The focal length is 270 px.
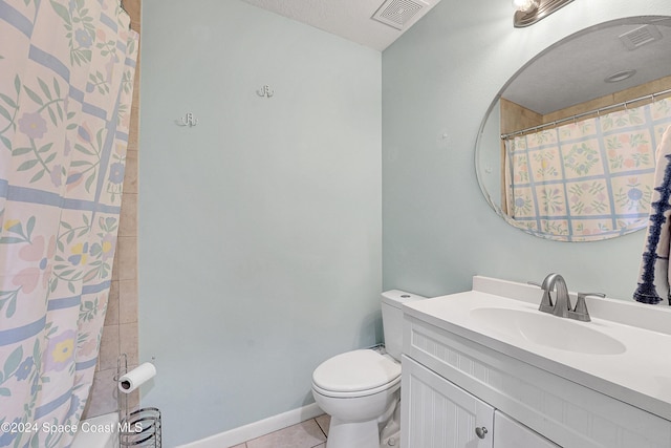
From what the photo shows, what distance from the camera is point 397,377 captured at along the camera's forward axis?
137 cm

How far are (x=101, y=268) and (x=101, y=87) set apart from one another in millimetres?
607

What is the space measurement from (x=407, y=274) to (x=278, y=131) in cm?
122

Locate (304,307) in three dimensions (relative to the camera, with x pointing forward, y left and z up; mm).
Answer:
(1716, 196, -533)

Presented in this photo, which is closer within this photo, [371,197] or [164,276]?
[164,276]

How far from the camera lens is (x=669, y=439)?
485 mm

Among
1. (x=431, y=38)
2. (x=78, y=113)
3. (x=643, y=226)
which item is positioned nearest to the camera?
(x=78, y=113)

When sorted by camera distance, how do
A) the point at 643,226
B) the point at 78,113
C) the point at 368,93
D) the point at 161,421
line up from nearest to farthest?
the point at 78,113
the point at 643,226
the point at 161,421
the point at 368,93

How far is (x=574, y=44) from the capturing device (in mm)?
1059

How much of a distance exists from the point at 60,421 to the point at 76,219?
1.72ft

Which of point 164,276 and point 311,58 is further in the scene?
point 311,58

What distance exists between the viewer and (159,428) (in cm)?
129

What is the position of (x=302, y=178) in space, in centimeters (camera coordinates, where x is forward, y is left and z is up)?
(171, 21, 28)

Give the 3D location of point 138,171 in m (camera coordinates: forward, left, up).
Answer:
(1.31, 0.95, 0.25)

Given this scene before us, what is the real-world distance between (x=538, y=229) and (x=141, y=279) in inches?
72.1

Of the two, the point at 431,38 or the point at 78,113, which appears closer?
the point at 78,113

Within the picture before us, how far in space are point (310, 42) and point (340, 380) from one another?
1.98 meters

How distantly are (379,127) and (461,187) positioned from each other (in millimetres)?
831

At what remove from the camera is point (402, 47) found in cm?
184

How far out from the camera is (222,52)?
1.49m

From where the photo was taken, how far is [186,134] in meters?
1.40

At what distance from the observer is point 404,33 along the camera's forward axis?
71.1 inches

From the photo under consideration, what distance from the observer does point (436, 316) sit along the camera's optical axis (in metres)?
0.95
